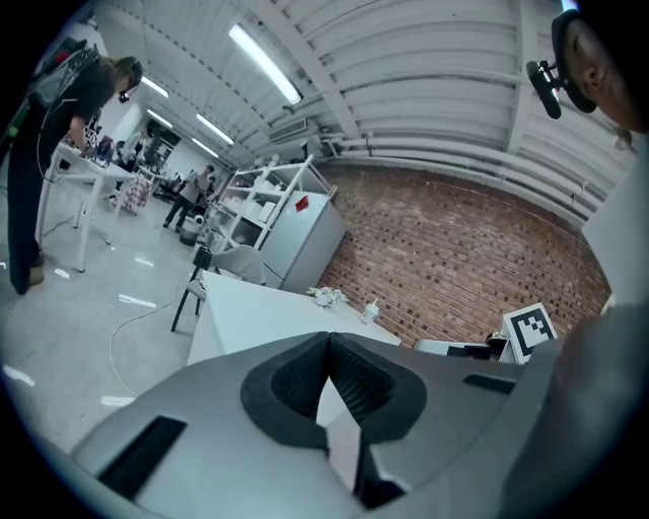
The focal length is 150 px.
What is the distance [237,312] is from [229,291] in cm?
12.5

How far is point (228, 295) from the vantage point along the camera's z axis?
46.8 cm

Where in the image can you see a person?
(51, 141)

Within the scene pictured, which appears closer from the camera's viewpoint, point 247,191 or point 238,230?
point 238,230

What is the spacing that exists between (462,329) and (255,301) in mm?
1571

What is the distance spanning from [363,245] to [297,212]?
32.15 inches

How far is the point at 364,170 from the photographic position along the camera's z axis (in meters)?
2.106

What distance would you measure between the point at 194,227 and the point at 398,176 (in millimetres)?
3551

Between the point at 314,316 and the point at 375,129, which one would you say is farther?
the point at 375,129

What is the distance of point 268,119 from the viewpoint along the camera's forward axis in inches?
95.95

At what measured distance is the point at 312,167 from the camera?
69.70 inches

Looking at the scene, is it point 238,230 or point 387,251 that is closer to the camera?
point 387,251

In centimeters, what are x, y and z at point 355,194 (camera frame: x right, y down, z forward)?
(39.4, -87.5, 203.5)

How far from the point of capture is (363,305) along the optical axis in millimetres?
1500

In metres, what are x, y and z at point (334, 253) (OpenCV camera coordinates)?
(0.083, -0.032, 1.815)

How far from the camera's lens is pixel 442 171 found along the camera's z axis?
1463 mm

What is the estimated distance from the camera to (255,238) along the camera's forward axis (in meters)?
2.016

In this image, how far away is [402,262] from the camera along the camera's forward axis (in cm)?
145.3
